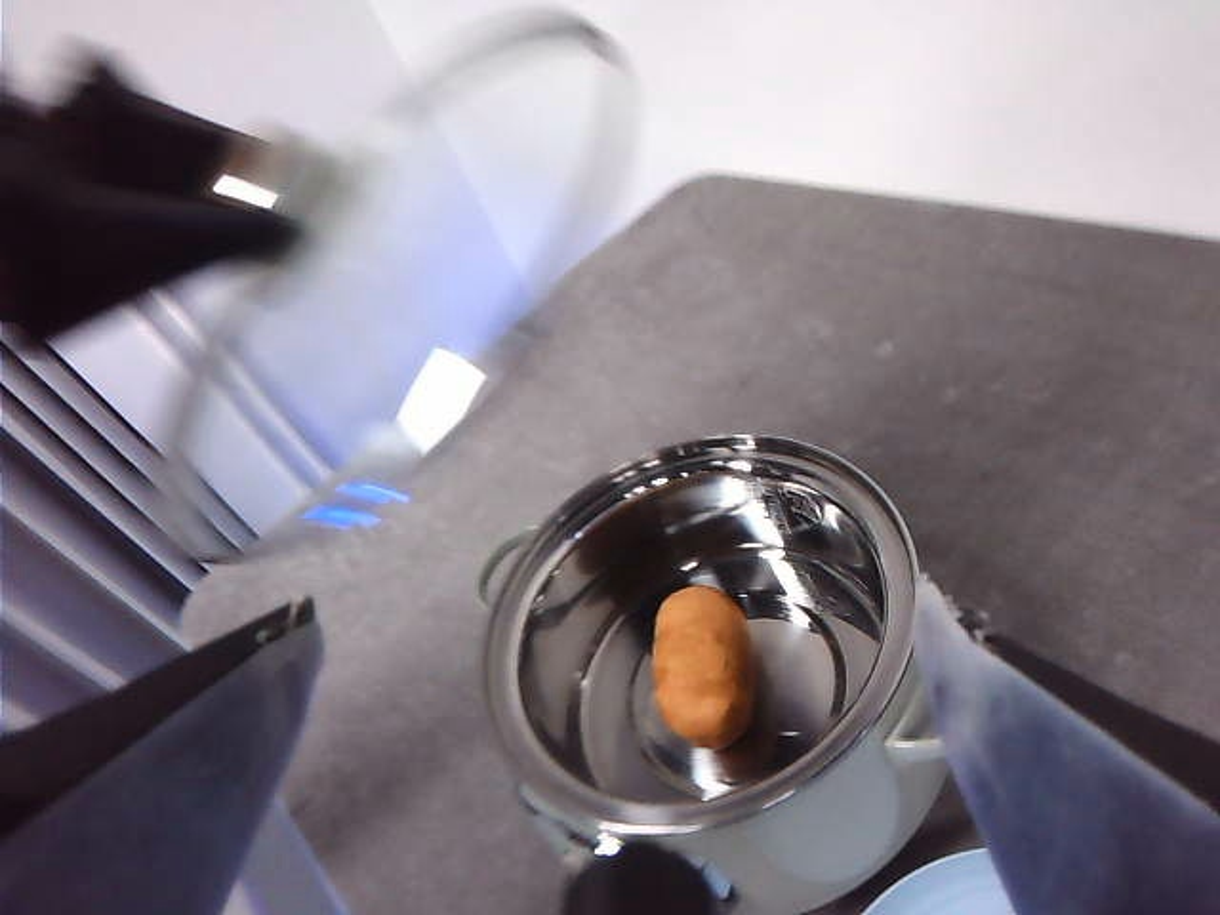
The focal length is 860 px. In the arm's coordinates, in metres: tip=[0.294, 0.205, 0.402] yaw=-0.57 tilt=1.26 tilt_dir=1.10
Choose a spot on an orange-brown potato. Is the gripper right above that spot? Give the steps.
Orange-brown potato: at (704, 664)
Where the gripper would land: below the picture
Offset right in the picture ≈ -0.040 m
Offset up in the picture ≈ 0.193 m
Picture right, in the arm's axes = (cos(yaw), sin(yaw)) = (cos(-0.57), sin(-0.57)) = (0.842, -0.540)
Picture up, in the arm's axes = (-sin(yaw), cos(yaw)) = (0.540, 0.842)
Move = offset right × picture right + offset up × picture up = -0.040 × (0.842, -0.540) + 0.193 × (0.540, 0.842) = (0.071, 0.184) m
Target = tip + move = (0.294, 0.205) + (0.071, 0.184) = (0.365, 0.389) m
Distance to move = √(0.071² + 0.184²) = 0.197 m
Lined up (within 0.02 m)? 0.197 ≥ 0.02, so no
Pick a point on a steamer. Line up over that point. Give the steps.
Steamer: at (551, 572)
Where the gripper would land: below the picture
Offset right in the picture ≈ -0.124 m
Offset up in the picture ≈ 0.262 m
Picture right, in the arm's axes = (cos(yaw), sin(yaw)) = (cos(-0.57), sin(-0.57)) = (0.842, -0.540)
Picture up, in the arm's axes = (-sin(yaw), cos(yaw)) = (0.540, 0.842)
Move = offset right × picture right + offset up × picture up = -0.124 × (0.842, -0.540) + 0.262 × (0.540, 0.842) = (0.037, 0.288) m
Target = tip + move = (0.294, 0.205) + (0.037, 0.288) = (0.331, 0.493) m
Distance to move = √(0.037² + 0.288²) = 0.290 m
Lined up to begin with (within 0.02 m)? 0.290 ≥ 0.02, so no
